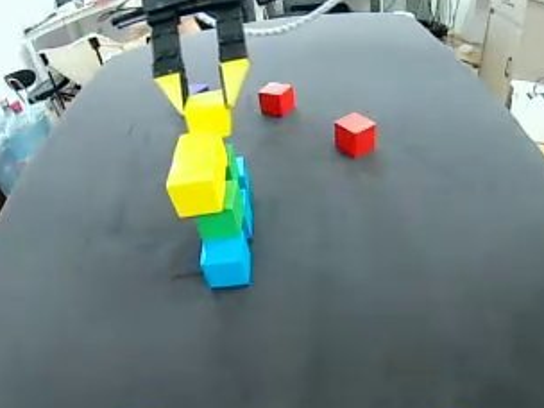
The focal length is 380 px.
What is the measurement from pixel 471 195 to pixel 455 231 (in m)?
0.05

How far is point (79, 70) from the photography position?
178.7cm

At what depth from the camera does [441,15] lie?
240.0 centimetres

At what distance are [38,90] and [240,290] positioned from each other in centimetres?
238.3

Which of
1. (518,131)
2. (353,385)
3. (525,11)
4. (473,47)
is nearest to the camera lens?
(353,385)

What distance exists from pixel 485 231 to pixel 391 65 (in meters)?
0.35

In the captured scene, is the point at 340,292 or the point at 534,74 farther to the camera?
the point at 534,74

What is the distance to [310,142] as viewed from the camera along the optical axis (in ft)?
1.32

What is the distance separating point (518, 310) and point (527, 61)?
2004 mm

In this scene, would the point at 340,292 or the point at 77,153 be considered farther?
the point at 77,153

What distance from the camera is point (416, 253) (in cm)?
28.0

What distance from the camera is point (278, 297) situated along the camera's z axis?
10.52 inches

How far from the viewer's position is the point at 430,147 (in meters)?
0.38

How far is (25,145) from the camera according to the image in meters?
1.77

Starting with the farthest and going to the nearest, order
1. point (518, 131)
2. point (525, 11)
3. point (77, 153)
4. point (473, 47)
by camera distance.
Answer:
1. point (473, 47)
2. point (525, 11)
3. point (77, 153)
4. point (518, 131)

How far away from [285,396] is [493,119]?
0.41 m

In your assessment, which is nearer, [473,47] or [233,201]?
[233,201]

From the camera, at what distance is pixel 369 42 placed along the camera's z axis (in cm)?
62.1

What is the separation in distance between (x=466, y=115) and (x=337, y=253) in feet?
0.92

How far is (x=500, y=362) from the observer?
0.20m

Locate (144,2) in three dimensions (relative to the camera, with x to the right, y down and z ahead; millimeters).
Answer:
(-106, -173, 270)

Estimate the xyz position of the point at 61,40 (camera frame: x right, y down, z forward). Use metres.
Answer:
(-1.701, -1.438, 2.548)

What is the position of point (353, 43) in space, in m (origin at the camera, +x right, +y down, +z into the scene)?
(0.135, -0.290, 0.618)
